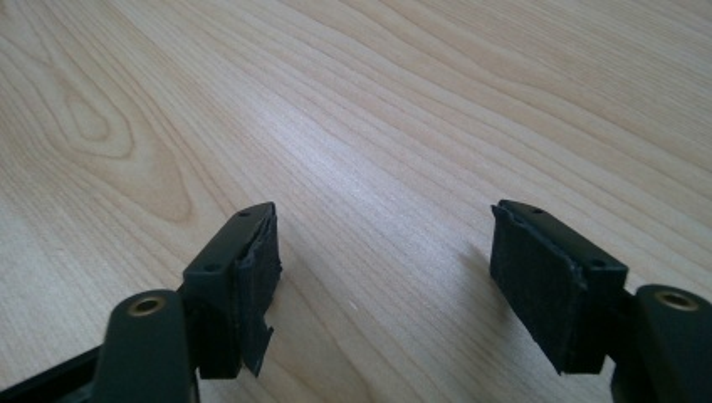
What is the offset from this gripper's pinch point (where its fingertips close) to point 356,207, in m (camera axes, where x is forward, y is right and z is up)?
(0.005, -0.008, 0.005)

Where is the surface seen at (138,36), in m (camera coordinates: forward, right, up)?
(0.160, -0.096, 0.073)

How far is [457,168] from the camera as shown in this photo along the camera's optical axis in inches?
4.93

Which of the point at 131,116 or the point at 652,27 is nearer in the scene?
the point at 131,116

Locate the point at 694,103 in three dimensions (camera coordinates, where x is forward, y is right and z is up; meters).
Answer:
(0.141, 0.132, 0.038)

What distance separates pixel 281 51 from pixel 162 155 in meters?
0.07

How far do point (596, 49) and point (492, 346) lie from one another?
13.8 centimetres

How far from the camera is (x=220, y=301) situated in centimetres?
6.2

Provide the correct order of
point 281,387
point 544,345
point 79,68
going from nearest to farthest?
point 544,345 < point 281,387 < point 79,68

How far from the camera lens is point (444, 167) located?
0.13m

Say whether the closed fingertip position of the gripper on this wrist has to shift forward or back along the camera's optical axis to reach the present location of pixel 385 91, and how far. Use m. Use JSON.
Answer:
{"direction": "forward", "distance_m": 0.031}

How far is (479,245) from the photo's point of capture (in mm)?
111

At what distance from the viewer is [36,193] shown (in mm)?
118

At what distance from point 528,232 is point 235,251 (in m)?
0.06

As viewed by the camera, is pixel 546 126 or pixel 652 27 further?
pixel 652 27

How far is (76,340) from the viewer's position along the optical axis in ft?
0.32

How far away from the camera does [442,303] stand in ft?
0.34

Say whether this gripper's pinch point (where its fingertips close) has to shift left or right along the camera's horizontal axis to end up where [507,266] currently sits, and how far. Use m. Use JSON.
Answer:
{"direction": "right", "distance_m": 0.026}

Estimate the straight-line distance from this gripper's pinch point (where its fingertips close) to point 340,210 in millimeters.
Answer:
15

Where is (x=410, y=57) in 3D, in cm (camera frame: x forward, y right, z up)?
(15.4, 2.3, 6.0)

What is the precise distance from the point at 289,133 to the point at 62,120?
0.09 meters

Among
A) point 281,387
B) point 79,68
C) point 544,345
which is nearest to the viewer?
point 544,345

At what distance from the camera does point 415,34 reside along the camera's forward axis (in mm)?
161

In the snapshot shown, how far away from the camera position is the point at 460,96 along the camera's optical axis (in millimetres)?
143

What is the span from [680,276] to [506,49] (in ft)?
0.35

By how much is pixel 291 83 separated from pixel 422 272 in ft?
0.30

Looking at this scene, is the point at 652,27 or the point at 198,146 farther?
the point at 652,27
